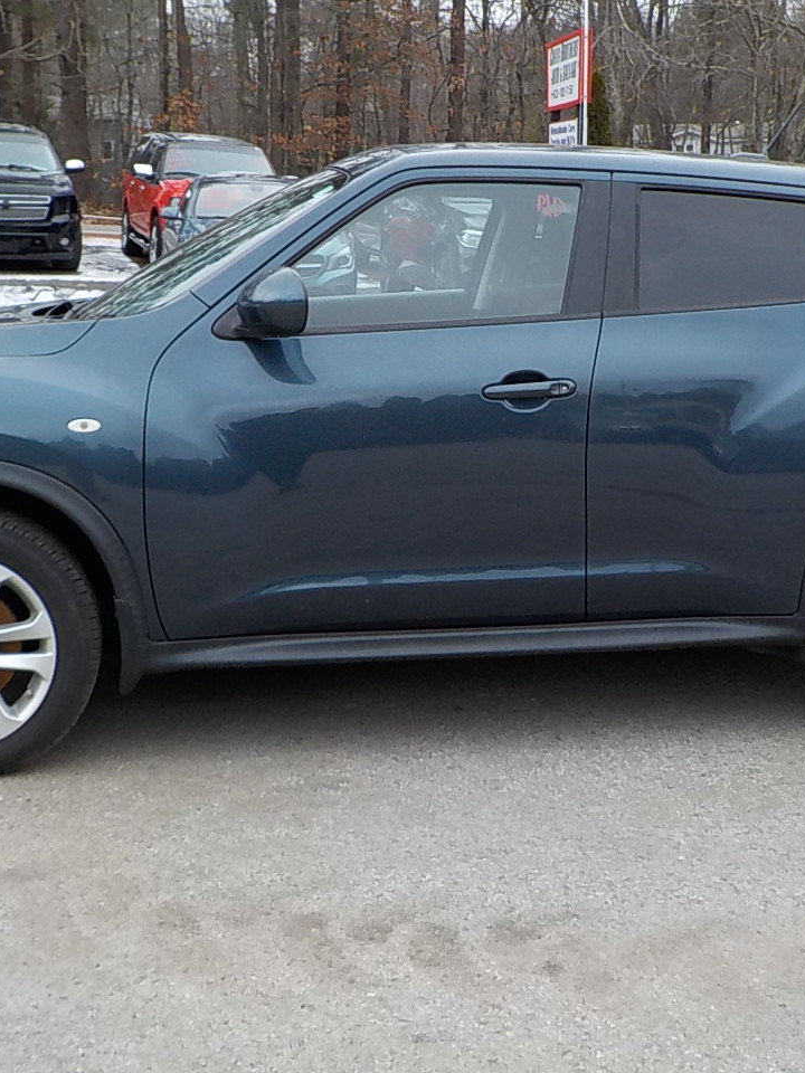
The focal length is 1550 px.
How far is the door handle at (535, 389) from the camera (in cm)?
378.0
